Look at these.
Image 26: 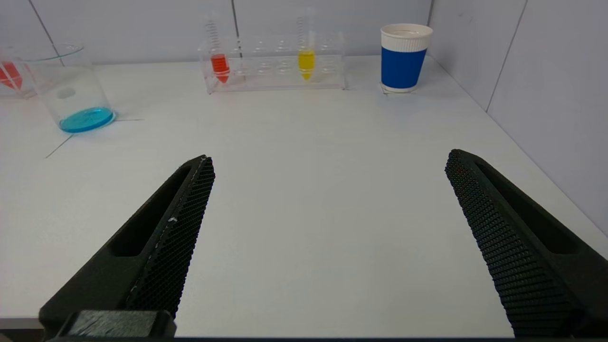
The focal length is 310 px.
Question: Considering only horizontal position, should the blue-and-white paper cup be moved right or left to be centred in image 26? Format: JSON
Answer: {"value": "left"}

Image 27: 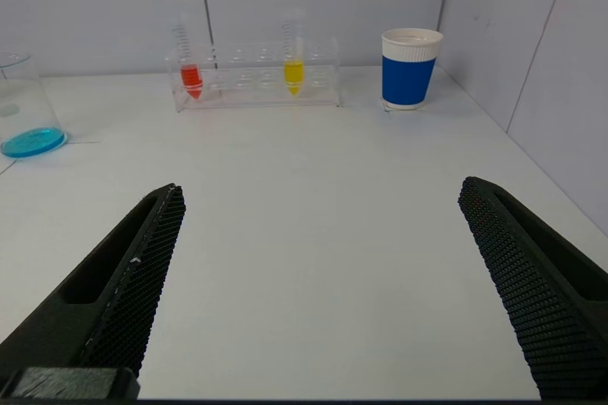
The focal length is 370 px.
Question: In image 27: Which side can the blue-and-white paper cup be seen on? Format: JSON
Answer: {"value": "right"}

